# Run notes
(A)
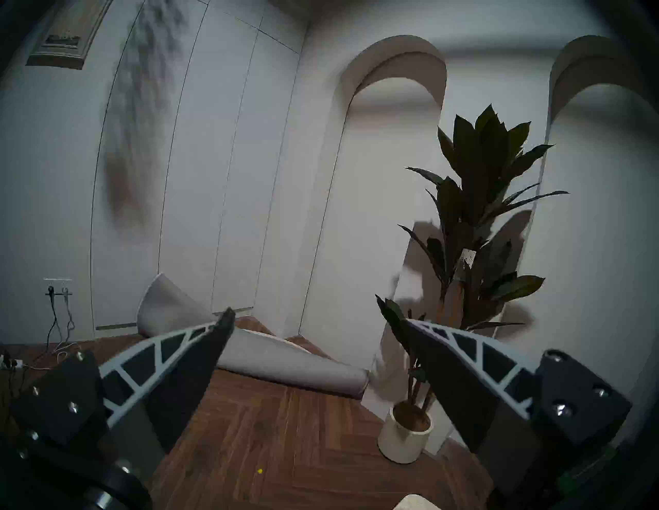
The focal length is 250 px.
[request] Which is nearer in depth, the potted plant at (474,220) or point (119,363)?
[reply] point (119,363)
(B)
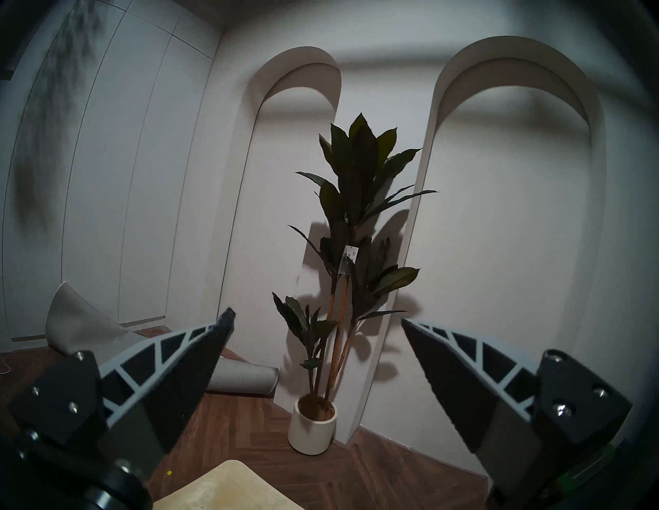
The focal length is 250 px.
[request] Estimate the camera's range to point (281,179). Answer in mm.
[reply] 1691 millimeters
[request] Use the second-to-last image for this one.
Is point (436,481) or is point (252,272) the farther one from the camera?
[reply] point (252,272)
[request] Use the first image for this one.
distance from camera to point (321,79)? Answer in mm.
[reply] 1683 millimeters
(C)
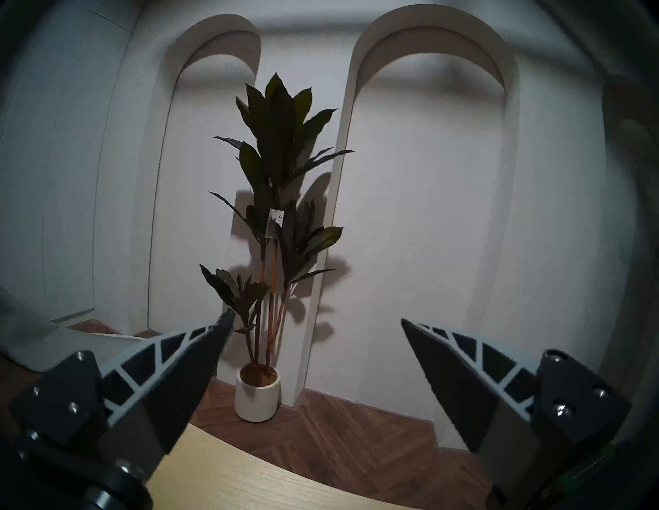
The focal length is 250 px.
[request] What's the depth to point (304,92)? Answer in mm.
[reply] 830 millimeters
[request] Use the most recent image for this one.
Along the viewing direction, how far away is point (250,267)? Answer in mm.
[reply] 1298 millimeters
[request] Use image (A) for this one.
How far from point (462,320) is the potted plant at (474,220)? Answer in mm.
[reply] 428 millimeters
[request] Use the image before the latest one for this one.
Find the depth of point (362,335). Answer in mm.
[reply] 1201 millimeters
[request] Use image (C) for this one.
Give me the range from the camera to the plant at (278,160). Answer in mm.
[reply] 944 millimeters
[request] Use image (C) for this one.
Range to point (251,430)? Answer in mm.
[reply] 1080 millimeters
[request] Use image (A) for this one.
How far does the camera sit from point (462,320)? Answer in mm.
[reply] 1012 millimeters
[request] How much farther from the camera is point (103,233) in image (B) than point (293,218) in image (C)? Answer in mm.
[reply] 324 millimeters
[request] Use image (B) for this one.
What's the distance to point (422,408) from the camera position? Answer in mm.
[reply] 1227 millimeters
